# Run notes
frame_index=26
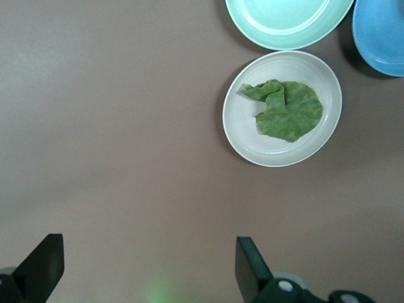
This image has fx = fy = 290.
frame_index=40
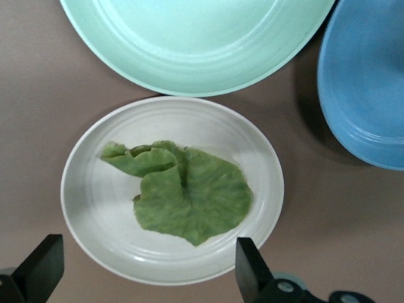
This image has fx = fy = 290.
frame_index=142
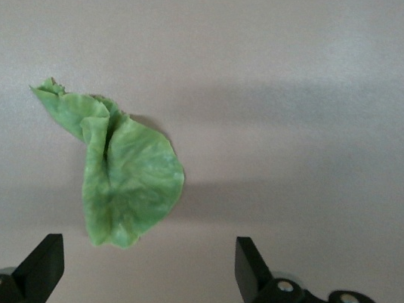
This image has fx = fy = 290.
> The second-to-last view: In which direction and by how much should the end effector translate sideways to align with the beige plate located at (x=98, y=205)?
left: 5.7 centimetres
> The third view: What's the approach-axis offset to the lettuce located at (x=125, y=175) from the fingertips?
7.0 centimetres
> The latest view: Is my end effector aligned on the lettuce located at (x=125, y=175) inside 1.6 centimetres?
no
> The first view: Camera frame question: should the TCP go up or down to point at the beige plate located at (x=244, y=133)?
up
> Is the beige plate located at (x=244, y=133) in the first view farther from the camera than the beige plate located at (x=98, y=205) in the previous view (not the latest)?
yes
